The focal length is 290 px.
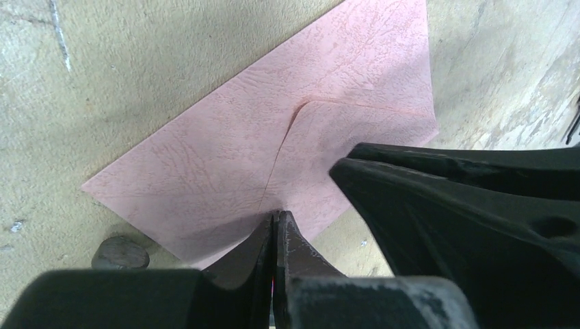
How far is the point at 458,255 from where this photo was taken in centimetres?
10.1

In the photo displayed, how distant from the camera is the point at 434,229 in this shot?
106mm

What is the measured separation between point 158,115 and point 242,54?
0.04m

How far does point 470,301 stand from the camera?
103 millimetres

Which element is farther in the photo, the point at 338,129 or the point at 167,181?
the point at 338,129

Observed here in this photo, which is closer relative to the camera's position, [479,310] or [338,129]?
[479,310]

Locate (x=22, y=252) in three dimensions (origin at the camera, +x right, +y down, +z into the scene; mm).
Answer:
(-89, 28, 95)

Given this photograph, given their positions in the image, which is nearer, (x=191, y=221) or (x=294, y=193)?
(x=191, y=221)

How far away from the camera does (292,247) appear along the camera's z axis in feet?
0.31

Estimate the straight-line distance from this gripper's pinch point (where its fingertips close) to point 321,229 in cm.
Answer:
4.1

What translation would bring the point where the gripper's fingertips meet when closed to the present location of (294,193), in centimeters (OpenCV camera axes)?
(0.8, -1.1, 0.3)

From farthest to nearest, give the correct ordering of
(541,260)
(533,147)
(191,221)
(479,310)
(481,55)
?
1. (533,147)
2. (481,55)
3. (191,221)
4. (479,310)
5. (541,260)

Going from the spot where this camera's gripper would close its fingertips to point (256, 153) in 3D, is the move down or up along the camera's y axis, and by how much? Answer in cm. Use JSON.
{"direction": "up", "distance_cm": 3.0}

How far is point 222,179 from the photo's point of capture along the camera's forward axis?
0.408 ft

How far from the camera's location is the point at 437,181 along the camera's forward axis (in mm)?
104

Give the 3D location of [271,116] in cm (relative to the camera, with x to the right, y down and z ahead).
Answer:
(-1.0, -2.1, 12.4)

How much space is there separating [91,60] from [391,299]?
0.319 feet

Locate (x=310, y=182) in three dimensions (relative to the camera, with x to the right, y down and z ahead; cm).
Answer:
(0.8, 0.8, 15.4)

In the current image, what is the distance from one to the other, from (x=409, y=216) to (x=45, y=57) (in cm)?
12.6

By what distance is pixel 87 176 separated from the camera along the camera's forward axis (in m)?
0.10

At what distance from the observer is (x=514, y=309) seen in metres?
0.09

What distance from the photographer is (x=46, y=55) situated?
78 millimetres

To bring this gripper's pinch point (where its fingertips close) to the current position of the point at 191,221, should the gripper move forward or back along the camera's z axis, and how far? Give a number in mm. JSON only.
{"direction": "back", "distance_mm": 24}

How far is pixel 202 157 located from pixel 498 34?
207 millimetres

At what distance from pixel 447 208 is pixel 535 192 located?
0.03 meters

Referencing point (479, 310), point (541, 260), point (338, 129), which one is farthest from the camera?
point (338, 129)

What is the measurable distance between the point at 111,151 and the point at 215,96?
0.04 meters
